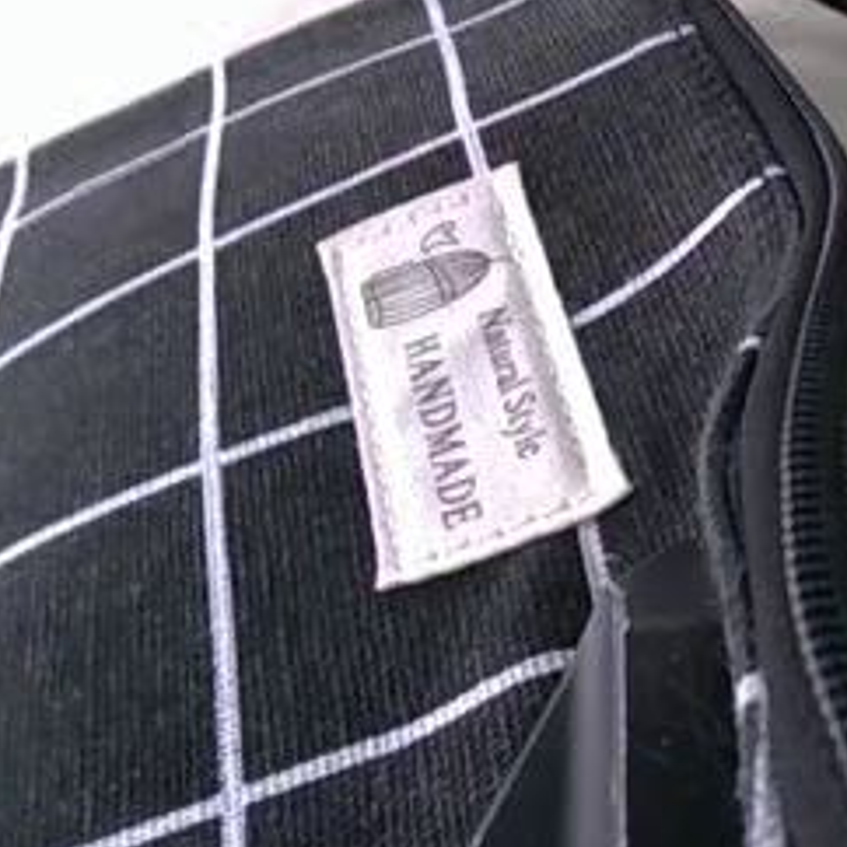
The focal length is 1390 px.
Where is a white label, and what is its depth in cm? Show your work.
Position in the image: (481, 435)
Edge pixels: (355, 413), (573, 335)
Size in the image = sqrt((573 - 355)^2 + (413 - 335)^2) = 232 px
Real size ≈ 2.4 cm
Depth = focal length * real size / size in the image = 1390 * 2.4 / 232 = 14.4 cm
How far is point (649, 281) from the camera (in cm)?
13.8
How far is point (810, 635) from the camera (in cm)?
7.1
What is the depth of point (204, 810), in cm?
11.7
